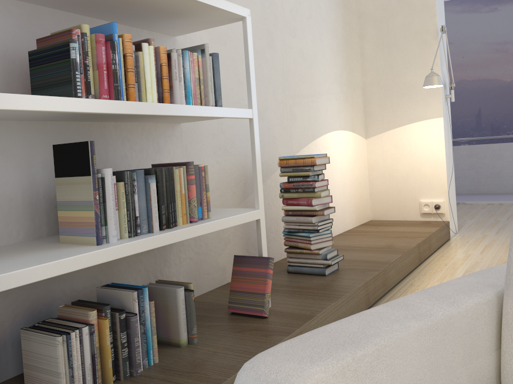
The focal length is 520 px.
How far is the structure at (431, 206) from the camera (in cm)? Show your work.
Endpoints: (419, 207), (444, 206)
Physical size: about 22.0 cm
Size in the image = sqrt((444 - 419)^2 + (207 - 206)^2) = 25 px
Depth = focal length * physical size / size in the image = 520 * 22.0 / 25 = 457.6 cm
